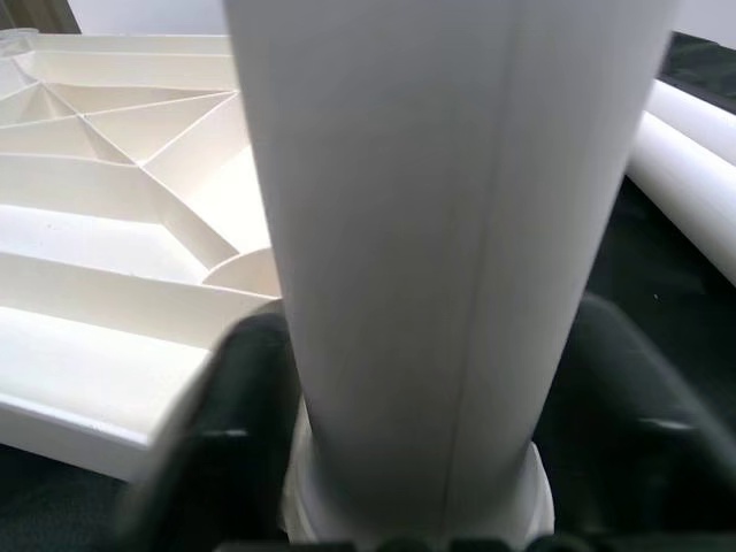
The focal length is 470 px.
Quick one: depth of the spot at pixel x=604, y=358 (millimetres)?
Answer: 61 millimetres.
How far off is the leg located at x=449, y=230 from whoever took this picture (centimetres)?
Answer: 5 centimetres.
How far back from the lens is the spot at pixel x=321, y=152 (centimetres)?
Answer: 5 centimetres.
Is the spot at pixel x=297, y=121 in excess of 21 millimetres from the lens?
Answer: Yes.
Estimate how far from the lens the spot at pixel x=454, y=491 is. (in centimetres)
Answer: 6 centimetres.
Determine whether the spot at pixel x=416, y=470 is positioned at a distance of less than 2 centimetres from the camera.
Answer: No.
